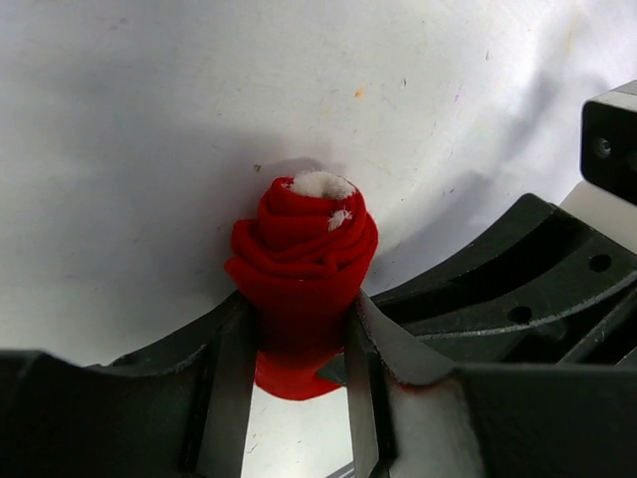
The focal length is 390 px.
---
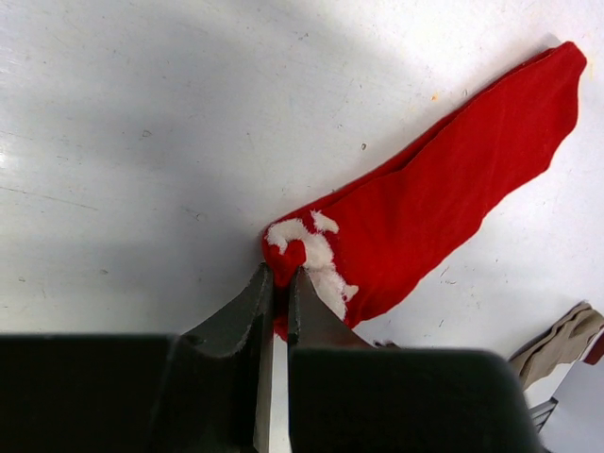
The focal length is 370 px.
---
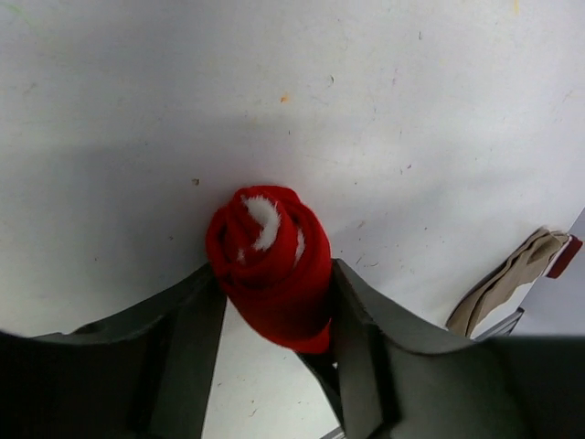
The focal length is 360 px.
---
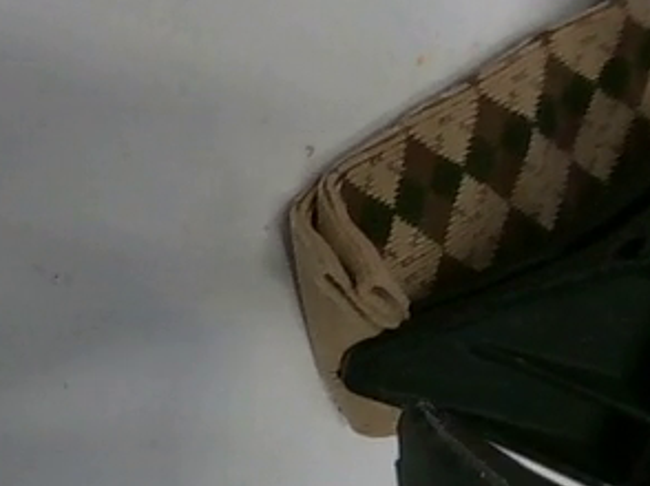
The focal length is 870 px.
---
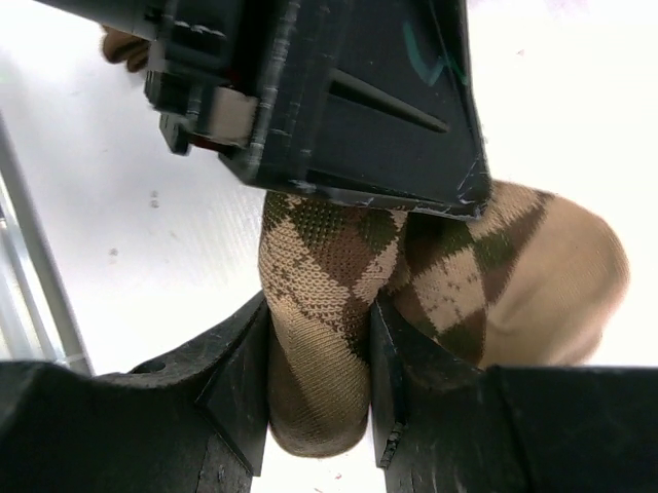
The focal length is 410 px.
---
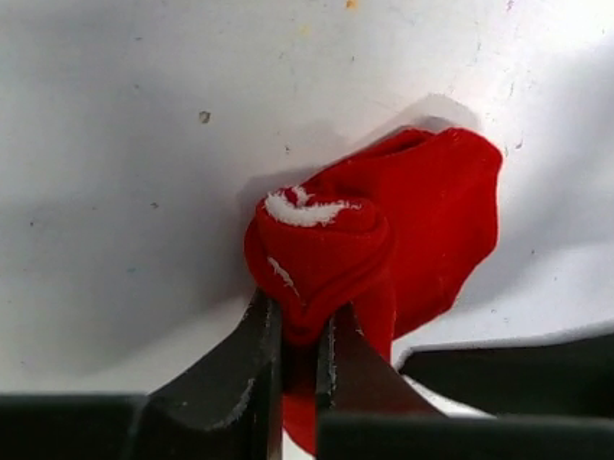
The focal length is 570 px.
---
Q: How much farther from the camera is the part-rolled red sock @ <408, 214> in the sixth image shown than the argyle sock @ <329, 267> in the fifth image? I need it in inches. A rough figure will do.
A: 2 in
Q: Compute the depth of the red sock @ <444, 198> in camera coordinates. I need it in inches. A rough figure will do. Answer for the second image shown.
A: about 7 in
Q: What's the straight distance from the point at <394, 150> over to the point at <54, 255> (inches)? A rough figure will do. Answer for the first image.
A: about 5 in
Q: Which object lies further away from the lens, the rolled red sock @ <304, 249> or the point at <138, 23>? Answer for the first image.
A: the rolled red sock @ <304, 249>
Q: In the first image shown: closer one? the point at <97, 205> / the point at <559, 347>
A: the point at <97, 205>
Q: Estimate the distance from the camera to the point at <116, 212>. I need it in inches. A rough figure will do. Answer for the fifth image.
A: about 9 in
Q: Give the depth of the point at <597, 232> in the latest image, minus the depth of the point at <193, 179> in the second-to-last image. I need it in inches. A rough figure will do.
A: 3 in
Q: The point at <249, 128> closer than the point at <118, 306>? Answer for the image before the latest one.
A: yes
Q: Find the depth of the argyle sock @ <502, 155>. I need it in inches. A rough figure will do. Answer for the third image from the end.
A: about 11 in
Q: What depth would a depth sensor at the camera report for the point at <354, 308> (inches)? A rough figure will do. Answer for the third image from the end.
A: about 9 in
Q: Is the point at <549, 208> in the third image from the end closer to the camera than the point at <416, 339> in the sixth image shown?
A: no
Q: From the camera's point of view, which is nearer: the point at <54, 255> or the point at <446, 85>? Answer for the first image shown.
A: the point at <54, 255>
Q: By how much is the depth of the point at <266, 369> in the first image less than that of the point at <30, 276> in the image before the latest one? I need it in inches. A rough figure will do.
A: 4 in
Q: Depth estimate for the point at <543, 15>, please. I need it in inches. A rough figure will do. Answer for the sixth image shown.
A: about 7 in
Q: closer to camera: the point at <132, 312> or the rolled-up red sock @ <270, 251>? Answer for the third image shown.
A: the point at <132, 312>
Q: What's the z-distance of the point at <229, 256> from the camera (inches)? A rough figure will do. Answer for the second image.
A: about 6 in
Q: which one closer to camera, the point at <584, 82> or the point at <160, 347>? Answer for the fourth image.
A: the point at <160, 347>
